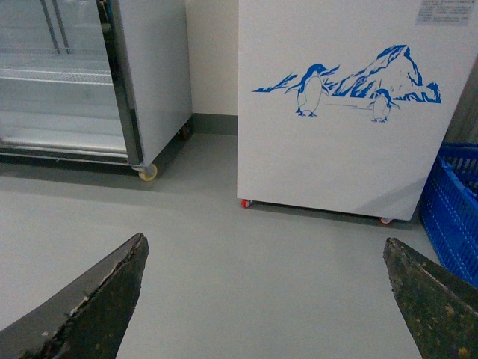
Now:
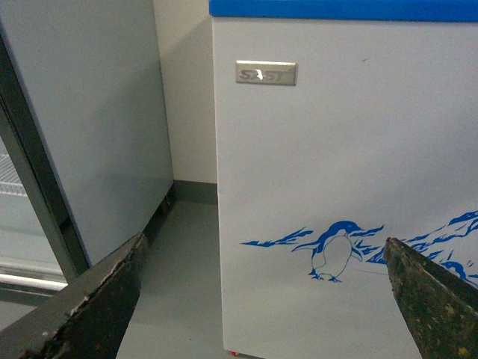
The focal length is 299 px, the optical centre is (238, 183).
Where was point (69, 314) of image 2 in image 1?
on the gripper
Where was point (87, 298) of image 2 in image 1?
on the gripper
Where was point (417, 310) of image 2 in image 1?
on the gripper
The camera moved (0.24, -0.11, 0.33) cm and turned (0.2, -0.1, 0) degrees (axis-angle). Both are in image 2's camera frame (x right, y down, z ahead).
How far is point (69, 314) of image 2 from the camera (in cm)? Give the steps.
In image 1: it moves with the camera, so can't triangulate
Estimated depth ≈ 6.3 cm
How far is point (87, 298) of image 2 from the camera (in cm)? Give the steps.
In image 1: it moves with the camera, so can't triangulate
Estimated depth ≈ 6.8 cm
